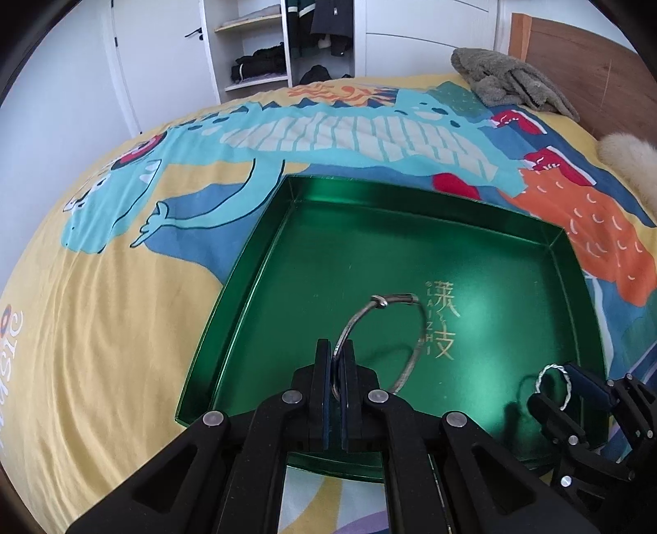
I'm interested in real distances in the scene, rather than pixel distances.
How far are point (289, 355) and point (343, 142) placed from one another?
0.289 metres

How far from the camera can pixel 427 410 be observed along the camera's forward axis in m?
0.135

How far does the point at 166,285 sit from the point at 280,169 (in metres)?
0.189

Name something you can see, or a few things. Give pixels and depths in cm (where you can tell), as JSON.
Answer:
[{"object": "shiny green tray", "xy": [411, 230], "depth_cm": 22.1}, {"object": "large thin silver hoop", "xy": [417, 345]}]

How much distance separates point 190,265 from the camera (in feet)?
0.665

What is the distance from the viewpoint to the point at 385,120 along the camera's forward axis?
0.379 meters

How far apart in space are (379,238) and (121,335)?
25.2 cm

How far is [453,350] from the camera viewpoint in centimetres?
15.7

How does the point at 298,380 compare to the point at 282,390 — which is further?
the point at 282,390

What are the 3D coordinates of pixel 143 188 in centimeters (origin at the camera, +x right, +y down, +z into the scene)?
(-31.4, -15.0, 30.8)

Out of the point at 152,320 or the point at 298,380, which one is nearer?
the point at 298,380

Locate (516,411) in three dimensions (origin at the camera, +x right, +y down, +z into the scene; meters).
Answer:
(0.128, 0.093, 0.125)

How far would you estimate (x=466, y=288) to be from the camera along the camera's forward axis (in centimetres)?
18.5

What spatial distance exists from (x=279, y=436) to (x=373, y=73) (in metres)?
1.363

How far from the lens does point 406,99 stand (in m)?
0.501

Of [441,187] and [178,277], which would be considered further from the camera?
[441,187]

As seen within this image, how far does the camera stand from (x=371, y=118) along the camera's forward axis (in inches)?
15.27

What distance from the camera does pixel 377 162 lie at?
0.908 feet
